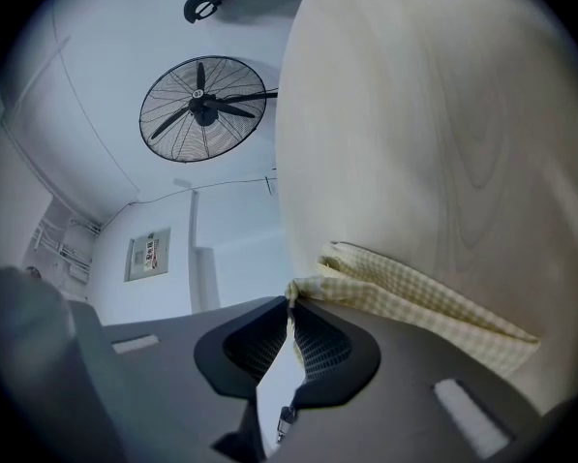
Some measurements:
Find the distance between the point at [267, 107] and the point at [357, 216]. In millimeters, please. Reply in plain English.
The point at [357, 216] lies at a distance from the point at [267, 107] of about 1302 millimetres.
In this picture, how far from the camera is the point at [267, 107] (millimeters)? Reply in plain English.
The camera sees the point at [267, 107] at a depth of 950 millimetres.
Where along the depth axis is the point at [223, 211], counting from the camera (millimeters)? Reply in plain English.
The point at [223, 211] lies at roughly 1263 millimetres from the camera.
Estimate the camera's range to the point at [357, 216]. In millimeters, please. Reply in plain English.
From the viewpoint of this photo, the point at [357, 216] is 124 millimetres away.
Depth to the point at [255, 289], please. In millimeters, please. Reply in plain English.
In camera coordinates, the point at [255, 289] has a depth of 1055 millimetres.
